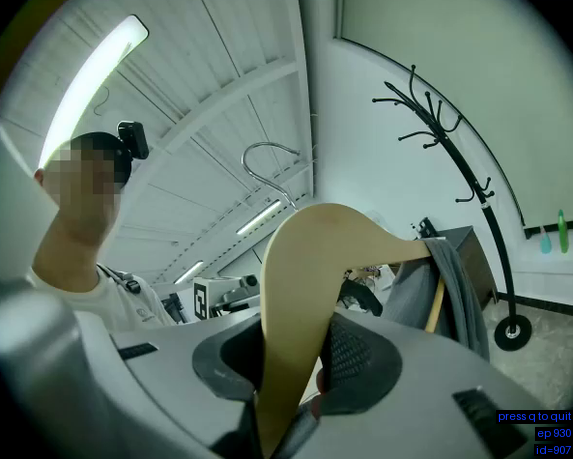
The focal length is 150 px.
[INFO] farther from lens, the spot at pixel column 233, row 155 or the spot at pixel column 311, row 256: The spot at pixel column 233, row 155
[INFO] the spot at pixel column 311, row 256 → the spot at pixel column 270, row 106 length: 2.04 meters
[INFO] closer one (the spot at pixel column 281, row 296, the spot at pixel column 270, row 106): The spot at pixel column 281, row 296
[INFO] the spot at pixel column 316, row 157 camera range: 2.74 meters
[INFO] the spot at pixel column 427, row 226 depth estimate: 1.01 meters
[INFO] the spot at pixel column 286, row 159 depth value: 2.62 meters
